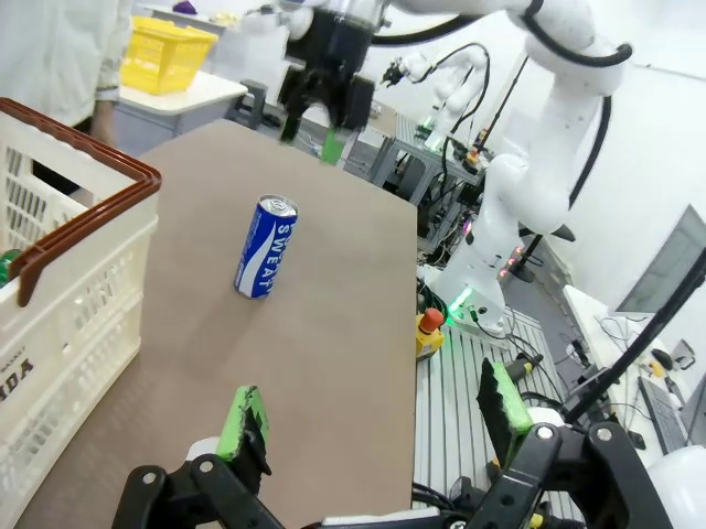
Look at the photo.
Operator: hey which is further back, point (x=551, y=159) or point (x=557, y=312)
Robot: point (x=557, y=312)
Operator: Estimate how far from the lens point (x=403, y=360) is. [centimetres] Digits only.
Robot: 55.2
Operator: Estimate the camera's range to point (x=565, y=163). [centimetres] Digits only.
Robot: 69.9
